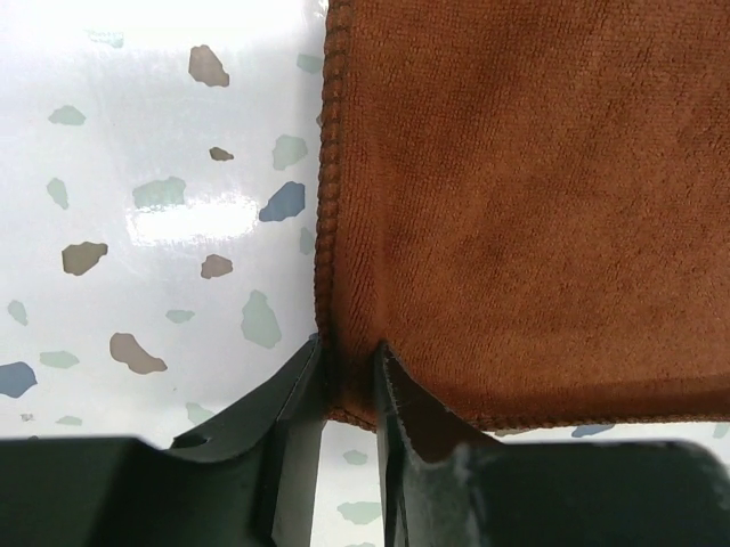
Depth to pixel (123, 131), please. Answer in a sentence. The picture puts pixel (123, 131) at a depth of 117 millimetres.
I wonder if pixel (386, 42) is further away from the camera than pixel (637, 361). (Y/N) N.
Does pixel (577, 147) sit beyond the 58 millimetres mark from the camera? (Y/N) Y.
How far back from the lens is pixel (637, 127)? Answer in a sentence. The distance between the lens and pixel (637, 127) is 123 millimetres.
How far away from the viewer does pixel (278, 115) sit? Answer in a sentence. The distance from the camera to pixel (278, 115) is 119 millimetres.
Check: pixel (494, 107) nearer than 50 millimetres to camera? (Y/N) N.
